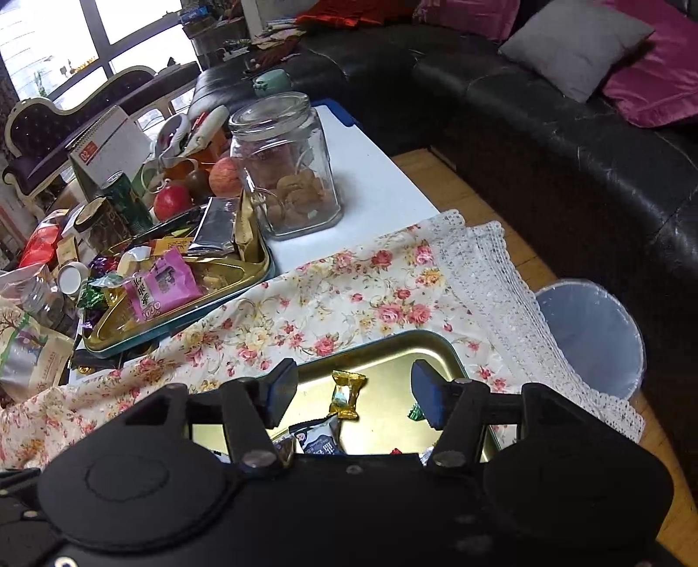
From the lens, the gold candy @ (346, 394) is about 12 inches away.
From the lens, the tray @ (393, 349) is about 13 inches away.
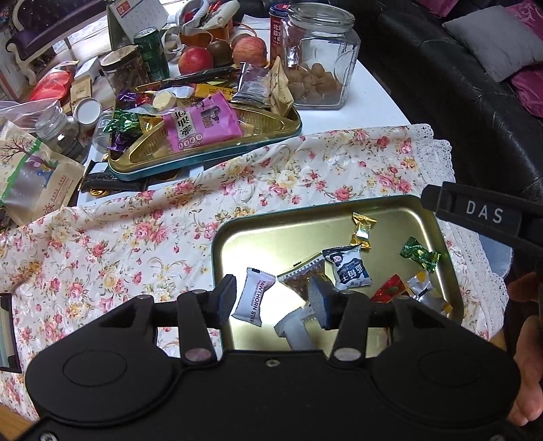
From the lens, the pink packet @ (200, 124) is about 13 inches away.
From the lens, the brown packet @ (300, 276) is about 11 inches away.
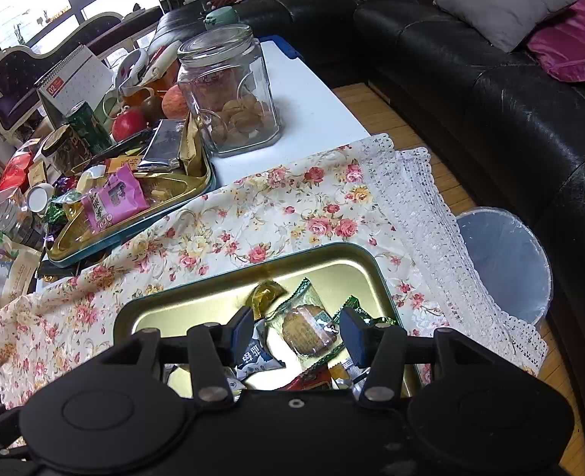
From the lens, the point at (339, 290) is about 12 inches away.
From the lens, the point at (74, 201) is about 13 inches away.
